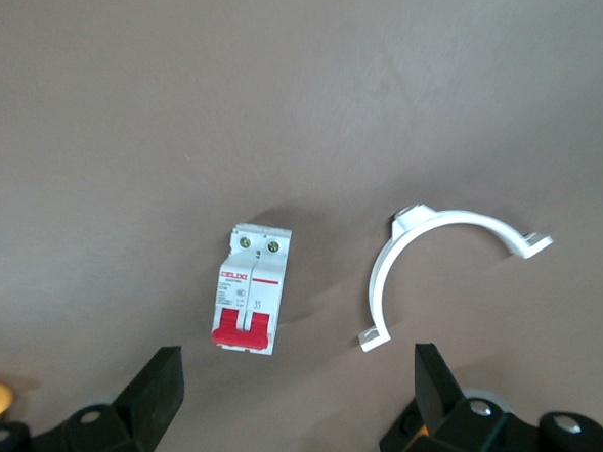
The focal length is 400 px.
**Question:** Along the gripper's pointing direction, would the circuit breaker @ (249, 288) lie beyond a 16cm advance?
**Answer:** no

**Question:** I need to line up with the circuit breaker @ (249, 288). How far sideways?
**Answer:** Roughly 1.3in left.

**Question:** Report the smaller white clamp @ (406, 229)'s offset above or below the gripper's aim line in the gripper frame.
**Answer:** Shift 1.2in up.

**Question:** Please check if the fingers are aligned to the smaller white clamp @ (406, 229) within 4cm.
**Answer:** no

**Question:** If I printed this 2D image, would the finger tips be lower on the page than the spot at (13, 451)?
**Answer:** No.

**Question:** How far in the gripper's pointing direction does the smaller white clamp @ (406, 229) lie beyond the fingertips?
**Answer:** Around 4.7in forward.

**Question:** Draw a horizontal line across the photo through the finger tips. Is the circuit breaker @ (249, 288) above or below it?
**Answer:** The circuit breaker @ (249, 288) appears above the finger tips in the photo.

